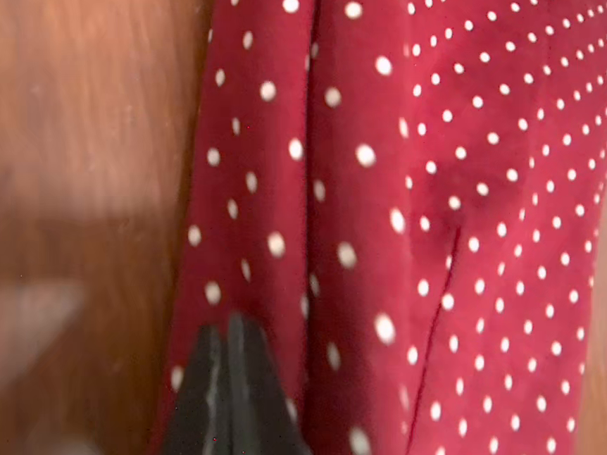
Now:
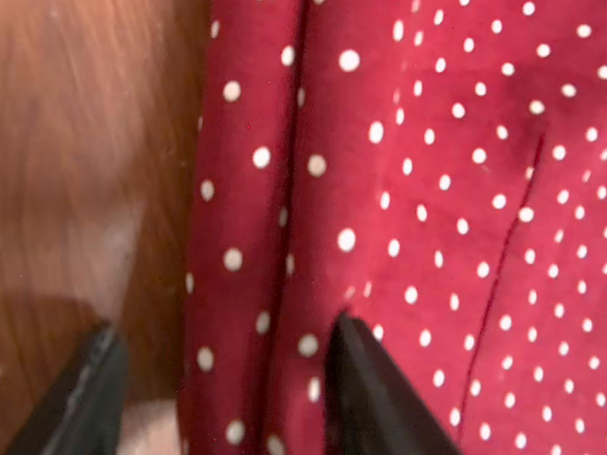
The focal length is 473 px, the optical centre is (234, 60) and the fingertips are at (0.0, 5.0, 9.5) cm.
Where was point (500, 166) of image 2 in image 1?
[423, 254]
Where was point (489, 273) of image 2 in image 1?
[418, 359]
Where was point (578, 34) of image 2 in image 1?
[488, 140]
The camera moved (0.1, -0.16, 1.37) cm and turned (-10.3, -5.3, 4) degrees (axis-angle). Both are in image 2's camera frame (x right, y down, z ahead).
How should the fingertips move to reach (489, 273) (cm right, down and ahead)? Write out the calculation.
Same point in image 1: (418, 359)
Lens distortion: small
With the camera's turn undone = (418, 359) rotated by (10.3, 5.3, -4) degrees = (468, 247)
Disparity in y = 247 - 273 = -26 px
Pixels from centre = 247 - 60 = 187 px
Depth = (focal length * move down - pixels from centre * move ahead) / disparity = (473 * (-0.16) - 187 * 1.37) / (-26) = (-75.68 - 256.19) / (-26) = -331.87 / (-26) = 12.8 cm
Right of the camera ≈ 6.9 cm
Down from the camera ≈ 5.4 cm
Offset = (right, down, depth) - fingertips = (6.9, 5.4, 12.8) - (0.0, 5.0, 9.5) = (6.9, 0.4, 3.3) cm
If I closed now, would that point be between the fingertips? no
